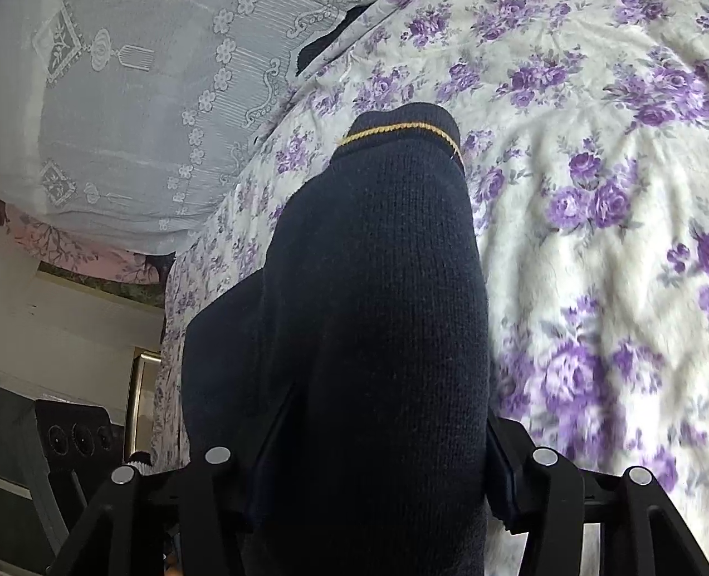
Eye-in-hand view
What depth does the camera see point (588, 187) at? (Unit: inches) -> 5
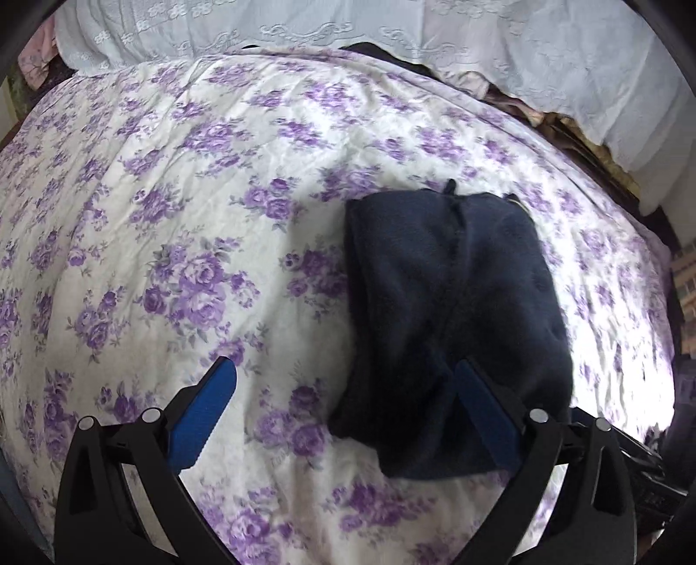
What depth does the camera see point (410, 499) at? (Unit: inches) -> 5
